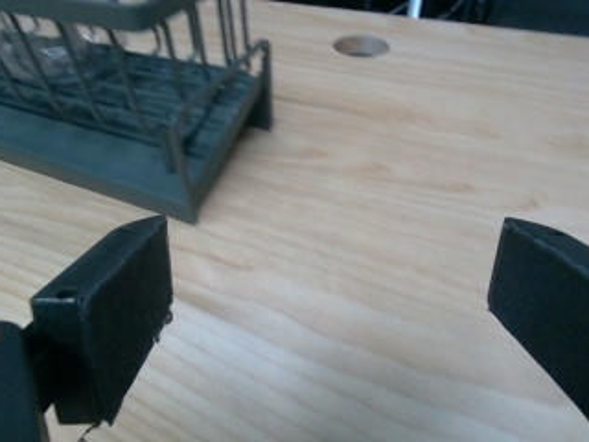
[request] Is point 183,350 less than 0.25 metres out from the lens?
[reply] Yes
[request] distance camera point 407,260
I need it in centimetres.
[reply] 18.5 centimetres or so.
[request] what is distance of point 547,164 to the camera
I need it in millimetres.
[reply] About 230 millimetres.
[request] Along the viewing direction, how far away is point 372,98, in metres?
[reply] About 0.288 metres.
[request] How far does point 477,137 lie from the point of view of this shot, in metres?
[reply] Close to 0.250 metres.
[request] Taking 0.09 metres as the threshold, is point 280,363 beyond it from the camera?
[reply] Yes
